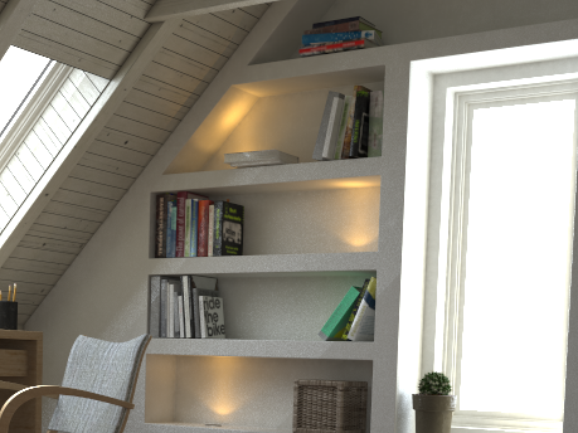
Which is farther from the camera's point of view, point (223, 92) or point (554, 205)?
point (223, 92)

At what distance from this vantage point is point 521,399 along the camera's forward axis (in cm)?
403

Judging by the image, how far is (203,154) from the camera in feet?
15.3

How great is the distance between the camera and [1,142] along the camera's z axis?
169 inches

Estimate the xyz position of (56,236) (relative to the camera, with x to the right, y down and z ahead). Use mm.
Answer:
(-948, 78, 4558)

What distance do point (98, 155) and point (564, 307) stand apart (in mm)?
1836

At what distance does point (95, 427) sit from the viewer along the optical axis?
10.9 feet

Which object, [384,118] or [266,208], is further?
[266,208]

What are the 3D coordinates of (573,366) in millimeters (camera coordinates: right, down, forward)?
(919, 482, 3593)

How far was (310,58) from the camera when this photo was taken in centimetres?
427

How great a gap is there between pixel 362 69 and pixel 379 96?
13 centimetres

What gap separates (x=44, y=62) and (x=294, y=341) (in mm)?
1371

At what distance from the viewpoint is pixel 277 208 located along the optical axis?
14.8 feet

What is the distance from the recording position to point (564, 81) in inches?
159

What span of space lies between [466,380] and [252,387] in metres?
0.87

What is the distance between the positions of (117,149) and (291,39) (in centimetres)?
79

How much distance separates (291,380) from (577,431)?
123cm

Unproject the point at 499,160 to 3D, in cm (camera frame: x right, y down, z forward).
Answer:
(77, -19, 422)

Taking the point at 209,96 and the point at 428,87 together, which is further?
the point at 209,96

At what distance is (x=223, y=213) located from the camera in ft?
14.5

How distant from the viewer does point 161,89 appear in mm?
4332
